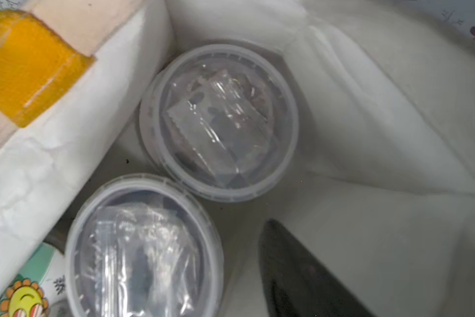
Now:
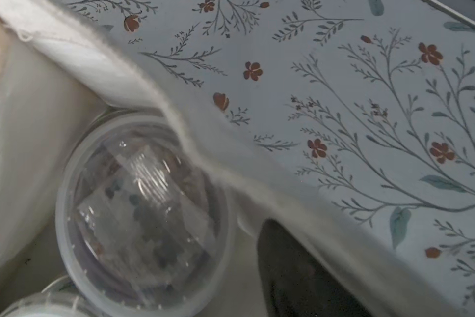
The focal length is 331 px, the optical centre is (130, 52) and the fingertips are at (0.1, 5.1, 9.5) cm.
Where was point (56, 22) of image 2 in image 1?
out of view
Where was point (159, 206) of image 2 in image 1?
[232, 117]
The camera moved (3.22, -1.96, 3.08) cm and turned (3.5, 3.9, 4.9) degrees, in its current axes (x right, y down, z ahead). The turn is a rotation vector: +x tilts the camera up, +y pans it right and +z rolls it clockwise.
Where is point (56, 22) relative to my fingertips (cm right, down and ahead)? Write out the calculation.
Match in image 1: out of view, so can't triangulate
Estimated depth ≈ 8.1 cm
Right of the camera = (x − centre x) × depth / focal length = (56 − 130) × 8.1 / 331 = -1.8 cm
Down from the camera = (y − centre y) × depth / focal length = (22 − 52) × 8.1 / 331 = -0.7 cm
Offset = (right, down, depth) − fingertips = (-1.8, -0.7, 8.1) − (0.1, 5.1, 9.5) = (-1.9, -5.8, -1.4) cm
Would closing now pinch that exact spot? no
